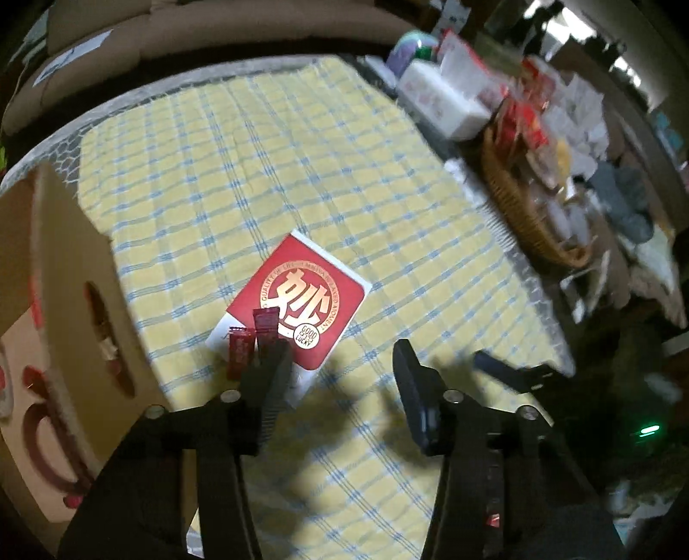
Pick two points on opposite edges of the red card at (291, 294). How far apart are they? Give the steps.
Actual size ≈ 9.9 cm
Opposite edges: (258, 270), (341, 332)
Size in pixels = √((341 - 258)² + (332 - 270)²) = 104 px
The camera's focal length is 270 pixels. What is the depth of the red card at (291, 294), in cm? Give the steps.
Distance from the camera = focal length · actual size / size in pixels = 270 · 9.9 / 104 = 25.7 cm
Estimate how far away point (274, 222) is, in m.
0.266
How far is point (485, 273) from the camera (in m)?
0.334
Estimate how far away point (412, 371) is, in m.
0.093
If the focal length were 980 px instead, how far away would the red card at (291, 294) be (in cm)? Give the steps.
Distance from the camera = focal length · actual size / size in pixels = 980 · 9.9 / 104 = 93.3 cm
